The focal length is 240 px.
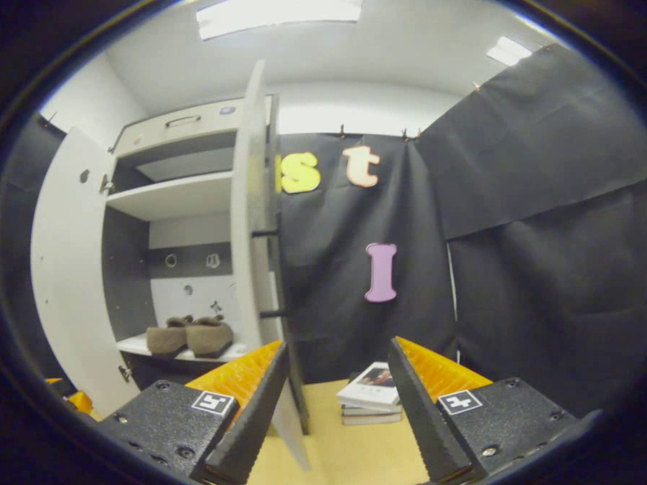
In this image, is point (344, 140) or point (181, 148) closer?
point (181, 148)

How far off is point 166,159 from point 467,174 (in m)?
1.19

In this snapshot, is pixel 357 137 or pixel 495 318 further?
pixel 357 137

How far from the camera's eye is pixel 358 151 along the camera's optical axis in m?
1.20

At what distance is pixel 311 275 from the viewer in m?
1.01

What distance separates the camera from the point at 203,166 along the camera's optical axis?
0.69 m

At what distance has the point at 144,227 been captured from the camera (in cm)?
65.2

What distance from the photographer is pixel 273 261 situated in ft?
1.48

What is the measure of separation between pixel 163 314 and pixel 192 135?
0.68 metres

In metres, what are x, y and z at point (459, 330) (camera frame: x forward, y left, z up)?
(0.948, -0.691, -0.506)

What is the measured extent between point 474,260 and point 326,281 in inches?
27.02

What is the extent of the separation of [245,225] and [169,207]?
0.59 meters

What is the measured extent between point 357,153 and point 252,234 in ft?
3.71

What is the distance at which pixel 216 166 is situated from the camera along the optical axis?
712 millimetres

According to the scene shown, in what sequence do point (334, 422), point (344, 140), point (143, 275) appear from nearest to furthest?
point (334, 422) → point (143, 275) → point (344, 140)

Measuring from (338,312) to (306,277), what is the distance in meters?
0.23

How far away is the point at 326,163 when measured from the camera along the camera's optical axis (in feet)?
3.83

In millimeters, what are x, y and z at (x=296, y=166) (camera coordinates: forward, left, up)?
(1137, 141, 447)

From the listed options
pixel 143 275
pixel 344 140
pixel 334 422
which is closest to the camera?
pixel 334 422

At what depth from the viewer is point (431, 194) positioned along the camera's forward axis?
1.08m

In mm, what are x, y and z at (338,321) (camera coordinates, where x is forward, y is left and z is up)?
(982, -65, -405)

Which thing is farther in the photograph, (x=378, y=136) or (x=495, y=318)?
(x=378, y=136)

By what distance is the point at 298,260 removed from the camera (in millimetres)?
1016
